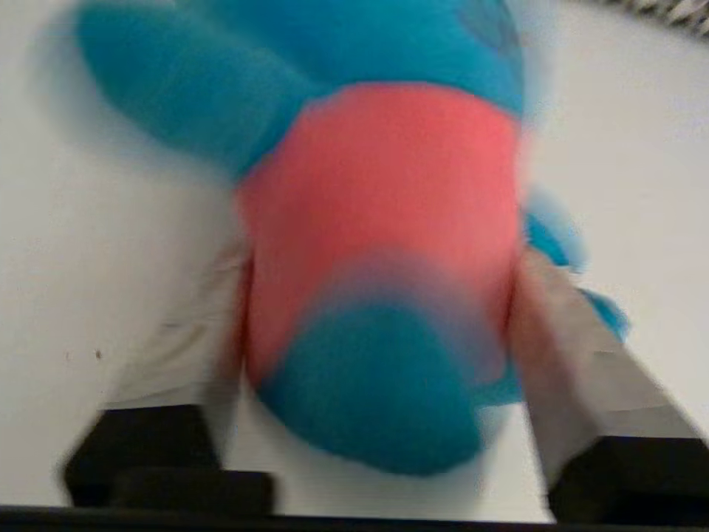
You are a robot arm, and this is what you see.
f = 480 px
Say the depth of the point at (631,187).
9.0 in

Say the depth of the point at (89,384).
5.3 in

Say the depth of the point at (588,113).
9.4 in

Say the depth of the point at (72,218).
5.9 in

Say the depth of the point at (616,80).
10.0 in

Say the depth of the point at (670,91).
10.4 in

